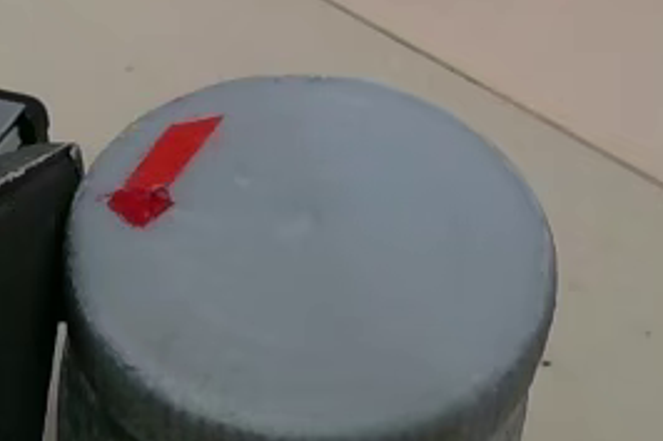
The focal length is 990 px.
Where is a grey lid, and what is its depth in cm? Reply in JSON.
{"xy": [325, 322], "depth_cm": 8.4}
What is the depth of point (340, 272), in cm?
8.7
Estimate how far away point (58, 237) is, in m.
0.092
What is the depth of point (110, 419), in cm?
8.3
